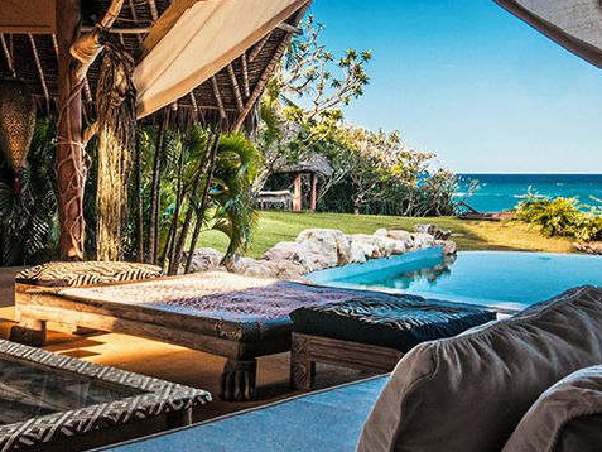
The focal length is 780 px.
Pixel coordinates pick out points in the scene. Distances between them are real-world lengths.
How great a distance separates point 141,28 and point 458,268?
642 centimetres

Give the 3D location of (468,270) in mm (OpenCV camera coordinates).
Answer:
(2339, 624, 10819)

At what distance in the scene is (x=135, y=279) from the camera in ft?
15.1

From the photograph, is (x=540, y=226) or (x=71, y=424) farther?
(x=540, y=226)

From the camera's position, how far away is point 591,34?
2964 millimetres

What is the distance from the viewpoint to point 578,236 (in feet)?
37.0

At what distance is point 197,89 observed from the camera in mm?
7015

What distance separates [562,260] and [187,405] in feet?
28.8

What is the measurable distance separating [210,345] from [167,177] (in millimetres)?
4636

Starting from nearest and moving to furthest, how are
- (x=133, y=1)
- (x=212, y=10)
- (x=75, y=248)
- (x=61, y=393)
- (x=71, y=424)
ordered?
1. (x=71, y=424)
2. (x=61, y=393)
3. (x=212, y=10)
4. (x=75, y=248)
5. (x=133, y=1)

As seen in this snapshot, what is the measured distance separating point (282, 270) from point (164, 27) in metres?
5.10

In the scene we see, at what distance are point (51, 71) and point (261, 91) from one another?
2.05 metres

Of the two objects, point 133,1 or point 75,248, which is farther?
point 133,1

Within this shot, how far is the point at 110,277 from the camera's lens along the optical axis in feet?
14.8

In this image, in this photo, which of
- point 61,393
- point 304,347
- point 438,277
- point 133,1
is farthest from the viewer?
point 438,277

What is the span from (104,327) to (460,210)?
44.2ft

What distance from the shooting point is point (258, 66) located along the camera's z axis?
6.88 metres

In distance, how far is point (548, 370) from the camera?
41.8 inches

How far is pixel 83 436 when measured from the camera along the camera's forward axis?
266 cm

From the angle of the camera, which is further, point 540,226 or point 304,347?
point 540,226

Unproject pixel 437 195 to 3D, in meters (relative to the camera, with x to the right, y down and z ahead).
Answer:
(2.88, -0.65, 16.43)

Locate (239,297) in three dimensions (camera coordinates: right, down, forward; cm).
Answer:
(-31, 36, 398)

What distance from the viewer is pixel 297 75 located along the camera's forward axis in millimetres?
15026
